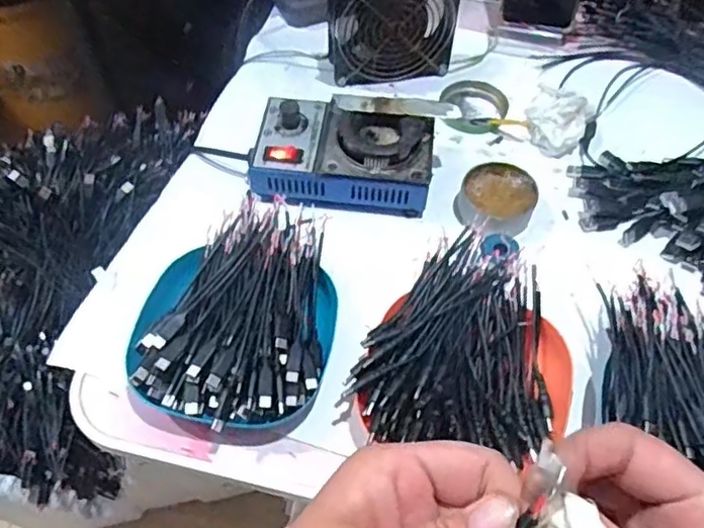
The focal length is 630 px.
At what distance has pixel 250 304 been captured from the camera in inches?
17.35

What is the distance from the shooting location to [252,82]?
2.073 ft

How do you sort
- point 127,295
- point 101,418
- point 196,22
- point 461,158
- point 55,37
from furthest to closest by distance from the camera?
1. point 55,37
2. point 196,22
3. point 461,158
4. point 127,295
5. point 101,418

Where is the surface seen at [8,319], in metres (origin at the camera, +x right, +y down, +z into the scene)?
(-0.445, 0.072, 0.829)

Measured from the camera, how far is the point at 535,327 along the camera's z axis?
45.0cm

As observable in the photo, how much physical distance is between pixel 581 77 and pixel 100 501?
2.555ft

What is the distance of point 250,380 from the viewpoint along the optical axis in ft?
1.330

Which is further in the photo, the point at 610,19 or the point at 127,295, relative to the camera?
the point at 610,19

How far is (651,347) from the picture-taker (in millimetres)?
417

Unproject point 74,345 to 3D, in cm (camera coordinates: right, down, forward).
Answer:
(-20.6, 6.0, 47.3)

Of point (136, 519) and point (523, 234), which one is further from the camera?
point (136, 519)

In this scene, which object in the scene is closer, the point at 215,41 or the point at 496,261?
the point at 496,261

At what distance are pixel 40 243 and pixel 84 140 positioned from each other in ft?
0.478

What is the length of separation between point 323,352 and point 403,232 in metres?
0.145

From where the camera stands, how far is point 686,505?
21.4 cm

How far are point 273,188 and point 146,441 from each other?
8.64 inches

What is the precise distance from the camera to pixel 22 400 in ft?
2.343

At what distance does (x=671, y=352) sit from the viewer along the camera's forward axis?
41.6 centimetres

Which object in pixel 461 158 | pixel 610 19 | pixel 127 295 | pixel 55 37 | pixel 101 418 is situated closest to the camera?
pixel 101 418

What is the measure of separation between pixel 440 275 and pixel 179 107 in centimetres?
58.2

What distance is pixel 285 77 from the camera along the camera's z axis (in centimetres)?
64.0

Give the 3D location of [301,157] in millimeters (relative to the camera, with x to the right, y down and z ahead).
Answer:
(-41, -88, 528)

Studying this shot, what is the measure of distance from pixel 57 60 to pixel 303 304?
1016 mm
